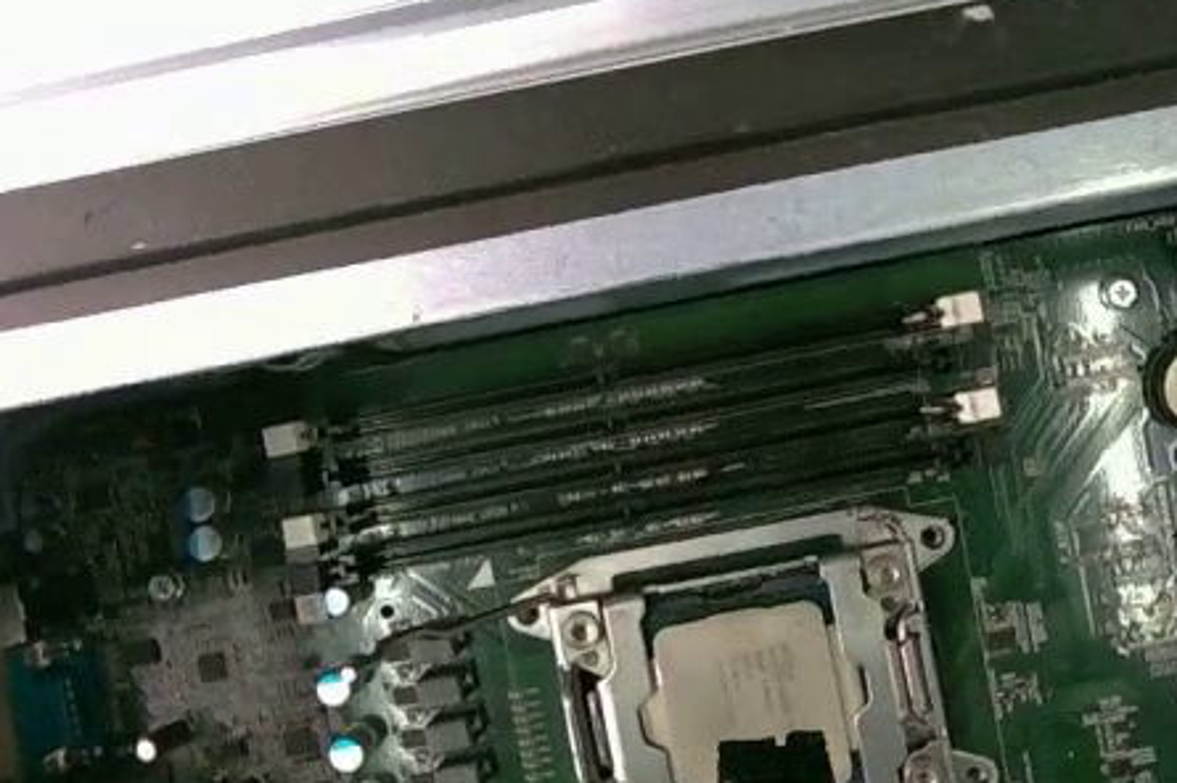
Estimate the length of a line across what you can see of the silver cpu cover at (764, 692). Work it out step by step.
Real span ≈ 8.2 cm
Endpoints: (571, 727), (932, 662)
Span in pixels = √((932 - 571)² + (727 - 662)²) = 367 px
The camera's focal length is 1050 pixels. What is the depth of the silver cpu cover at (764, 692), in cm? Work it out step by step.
Depth = focal length × real span / span in pixels = 1050 × 8.2 / 367 = 23.5 cm
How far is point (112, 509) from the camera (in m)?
0.24
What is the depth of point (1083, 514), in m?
0.24
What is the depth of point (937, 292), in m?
0.24
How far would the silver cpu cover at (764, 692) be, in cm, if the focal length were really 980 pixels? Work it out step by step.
Depth = focal length × real span / span in pixels = 980 × 8.2 / 367 = 21.9 cm
